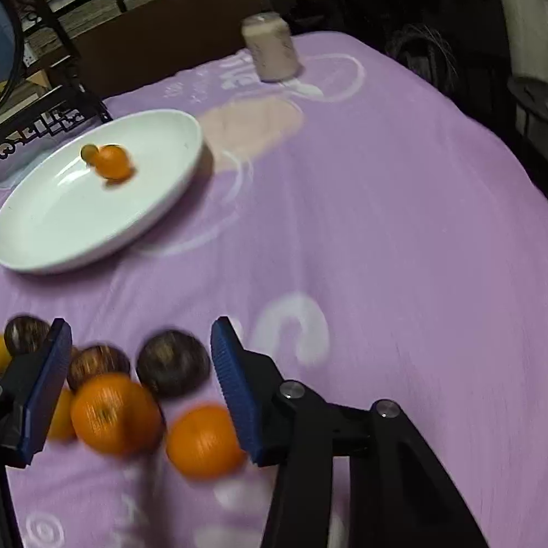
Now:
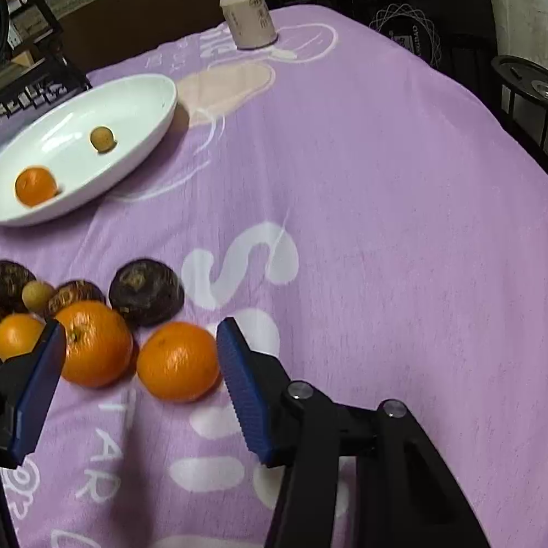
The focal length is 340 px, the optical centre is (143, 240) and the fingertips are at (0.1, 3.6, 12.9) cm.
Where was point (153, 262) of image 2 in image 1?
[182, 335]
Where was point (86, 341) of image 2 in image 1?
[113, 416]
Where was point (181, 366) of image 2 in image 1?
[209, 446]
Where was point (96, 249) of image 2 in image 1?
[119, 307]
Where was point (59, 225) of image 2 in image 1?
[79, 276]
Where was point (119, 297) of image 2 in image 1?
[147, 371]
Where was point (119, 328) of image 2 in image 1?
[146, 402]
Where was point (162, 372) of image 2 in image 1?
[190, 450]
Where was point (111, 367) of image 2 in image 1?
[138, 439]
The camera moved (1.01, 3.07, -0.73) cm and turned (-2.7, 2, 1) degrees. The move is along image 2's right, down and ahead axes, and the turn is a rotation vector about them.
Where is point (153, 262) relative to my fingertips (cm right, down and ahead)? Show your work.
Same point in image 1: (182, 335)
Lens distortion: small
With the camera's turn undone = (182, 335) rotated by (2.7, -2, -1) degrees = (171, 317)
Parallax in y = 317 - 262 = 55 px
Pixels from centre = 317 - 240 = 77 px
Depth = (focal length * move down - pixels from centre * move ahead) / parallax = (340 * 3.07 - 77 * (-0.73)) / 55 = (1043.8 - (-56.21)) / 55 = 1100.01 / 55 = 20.0 cm
Right of the camera = (x - centre x) * depth / focal length = (153 - 143) * 20.0 / 340 = 0.6 cm
Down from the camera = (y - centre y) * depth / focal length = (262 - 240) * 20.0 / 340 = 1.3 cm
Offset = (right, down, depth) - fingertips = (0.6, 1.3, 20.0) - (0.1, 3.6, 12.9) = (0.5, -2.3, 7.1) cm
Between the fingers? no
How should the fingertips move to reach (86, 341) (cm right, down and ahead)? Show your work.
Same point in image 1: (113, 416)
Lens distortion: too large to triangulate
Depth ~ 15.6 cm
Right of the camera ~ -2.7 cm
Down from the camera ~ 4.8 cm
Offset = (right, down, depth) - fingertips = (-2.7, 4.8, 15.6) - (0.1, 3.6, 12.9) = (-2.8, 1.2, 2.7) cm
Between the fingers? no
